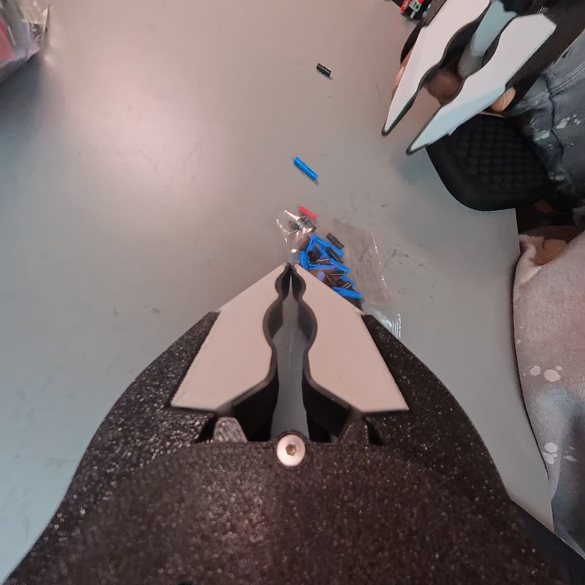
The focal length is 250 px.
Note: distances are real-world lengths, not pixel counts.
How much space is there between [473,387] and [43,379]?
28.4 cm

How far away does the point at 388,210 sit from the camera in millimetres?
232

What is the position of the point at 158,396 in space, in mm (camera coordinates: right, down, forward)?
(-36, 28, 66)

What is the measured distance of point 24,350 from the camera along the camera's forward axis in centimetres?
12.1

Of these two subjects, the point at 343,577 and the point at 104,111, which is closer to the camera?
the point at 343,577

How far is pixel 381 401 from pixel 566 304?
0.814 ft

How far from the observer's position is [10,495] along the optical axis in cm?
10.6

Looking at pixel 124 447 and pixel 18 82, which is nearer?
pixel 124 447

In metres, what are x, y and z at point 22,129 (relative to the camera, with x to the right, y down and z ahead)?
(-0.166, -0.101, 0.151)

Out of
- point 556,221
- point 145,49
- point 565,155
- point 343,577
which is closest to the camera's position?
point 343,577

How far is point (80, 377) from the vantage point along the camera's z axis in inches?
4.93

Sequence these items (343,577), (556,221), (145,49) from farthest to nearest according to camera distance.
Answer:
(556,221)
(145,49)
(343,577)

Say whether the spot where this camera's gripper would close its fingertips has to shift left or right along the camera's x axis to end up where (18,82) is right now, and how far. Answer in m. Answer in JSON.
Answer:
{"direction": "left", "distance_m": 0.177}

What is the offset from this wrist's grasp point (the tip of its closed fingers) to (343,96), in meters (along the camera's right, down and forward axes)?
(0.054, -0.194, 0.108)

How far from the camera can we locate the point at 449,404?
0.213ft

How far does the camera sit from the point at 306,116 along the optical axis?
23.4cm

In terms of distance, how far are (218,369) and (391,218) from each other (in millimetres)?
215

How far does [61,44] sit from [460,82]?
0.312m

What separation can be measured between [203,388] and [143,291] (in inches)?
4.11

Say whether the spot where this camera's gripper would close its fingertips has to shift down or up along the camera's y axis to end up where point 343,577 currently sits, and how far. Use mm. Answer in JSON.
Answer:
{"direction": "down", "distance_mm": 57}

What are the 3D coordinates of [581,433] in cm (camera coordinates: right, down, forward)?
(21.0, 10.2, 17.8)

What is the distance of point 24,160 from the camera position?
146 millimetres

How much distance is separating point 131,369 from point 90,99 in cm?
18.7

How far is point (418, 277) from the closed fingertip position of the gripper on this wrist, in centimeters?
13.0

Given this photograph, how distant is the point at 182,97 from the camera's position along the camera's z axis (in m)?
0.196

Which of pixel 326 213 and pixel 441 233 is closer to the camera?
pixel 326 213

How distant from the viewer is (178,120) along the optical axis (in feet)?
0.617
